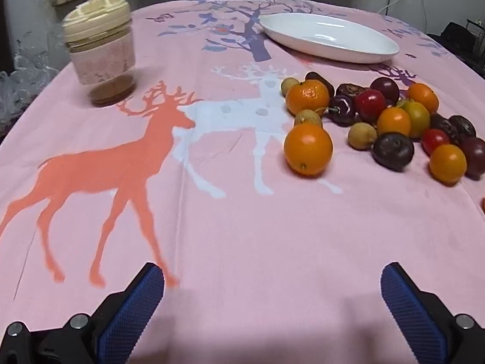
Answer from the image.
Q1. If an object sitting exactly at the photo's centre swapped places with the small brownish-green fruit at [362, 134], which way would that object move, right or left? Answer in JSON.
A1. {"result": "right"}

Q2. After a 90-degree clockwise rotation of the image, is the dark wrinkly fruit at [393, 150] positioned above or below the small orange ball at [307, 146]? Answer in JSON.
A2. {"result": "below"}

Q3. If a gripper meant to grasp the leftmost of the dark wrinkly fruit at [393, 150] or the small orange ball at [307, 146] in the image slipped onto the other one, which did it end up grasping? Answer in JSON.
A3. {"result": "the dark wrinkly fruit"}

